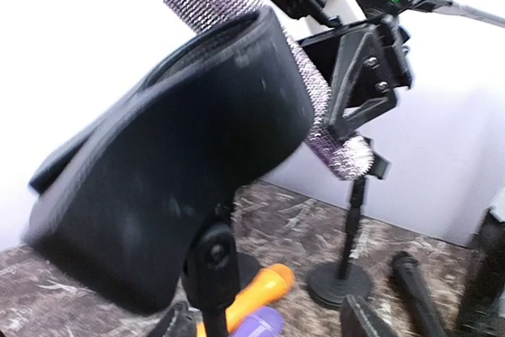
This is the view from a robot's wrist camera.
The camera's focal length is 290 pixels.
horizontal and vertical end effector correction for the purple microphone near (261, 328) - 5 mm to the left, then 218 mm down
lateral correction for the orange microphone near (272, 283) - right
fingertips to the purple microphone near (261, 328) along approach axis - 135 mm
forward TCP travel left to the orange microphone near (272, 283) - 219 mm
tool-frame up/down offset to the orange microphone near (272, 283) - 229 mm down
